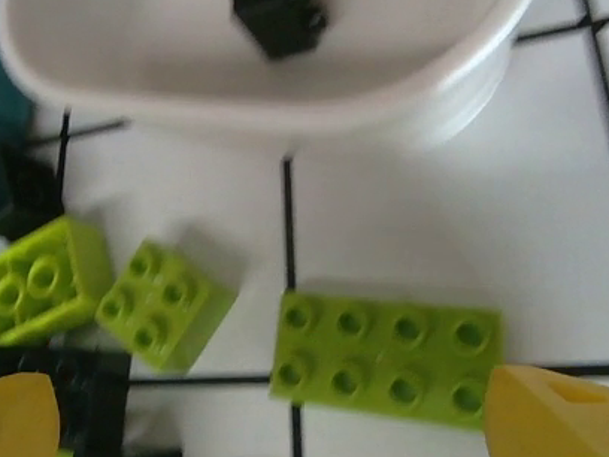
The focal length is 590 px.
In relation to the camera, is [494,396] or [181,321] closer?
[494,396]

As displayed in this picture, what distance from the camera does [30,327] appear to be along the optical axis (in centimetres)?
19.6

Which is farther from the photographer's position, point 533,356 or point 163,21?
point 163,21

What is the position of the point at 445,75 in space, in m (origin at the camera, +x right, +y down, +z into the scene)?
(0.029, -0.032, 0.123)

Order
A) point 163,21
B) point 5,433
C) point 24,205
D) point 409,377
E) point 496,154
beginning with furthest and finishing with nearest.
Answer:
1. point 163,21
2. point 24,205
3. point 496,154
4. point 409,377
5. point 5,433

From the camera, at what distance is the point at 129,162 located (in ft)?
0.739

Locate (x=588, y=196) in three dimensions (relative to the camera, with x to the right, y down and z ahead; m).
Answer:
(0.079, -0.009, 0.171)

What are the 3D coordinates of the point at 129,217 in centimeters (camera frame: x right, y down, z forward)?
(-6.7, -0.4, 21.9)

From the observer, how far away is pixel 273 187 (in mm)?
203

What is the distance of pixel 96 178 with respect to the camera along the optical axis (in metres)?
0.229

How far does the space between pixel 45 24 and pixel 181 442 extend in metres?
0.145

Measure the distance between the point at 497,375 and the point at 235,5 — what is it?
0.460 ft

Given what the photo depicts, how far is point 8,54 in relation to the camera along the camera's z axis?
0.168m

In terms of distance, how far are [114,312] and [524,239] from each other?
12.8 centimetres

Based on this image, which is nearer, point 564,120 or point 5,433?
point 5,433

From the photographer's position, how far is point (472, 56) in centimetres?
12.2

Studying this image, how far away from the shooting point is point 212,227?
20.7 centimetres

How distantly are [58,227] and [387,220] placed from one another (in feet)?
0.371

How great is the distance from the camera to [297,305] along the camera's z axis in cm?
17.8

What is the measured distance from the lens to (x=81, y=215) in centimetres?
22.7

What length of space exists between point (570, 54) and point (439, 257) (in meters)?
0.073

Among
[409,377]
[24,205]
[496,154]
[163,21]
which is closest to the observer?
[409,377]

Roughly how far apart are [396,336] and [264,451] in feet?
0.184
